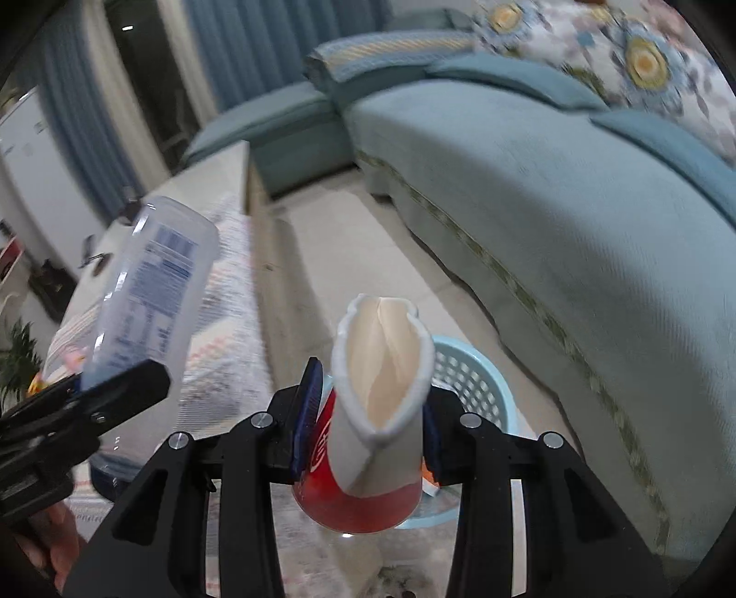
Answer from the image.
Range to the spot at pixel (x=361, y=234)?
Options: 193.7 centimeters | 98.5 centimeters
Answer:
98.5 centimeters
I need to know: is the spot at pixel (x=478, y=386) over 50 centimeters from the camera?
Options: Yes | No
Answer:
No
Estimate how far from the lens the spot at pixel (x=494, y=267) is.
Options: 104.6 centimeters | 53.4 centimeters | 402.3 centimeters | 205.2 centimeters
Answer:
53.4 centimeters
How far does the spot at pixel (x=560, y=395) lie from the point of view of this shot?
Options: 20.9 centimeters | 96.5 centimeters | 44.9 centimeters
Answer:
44.9 centimeters
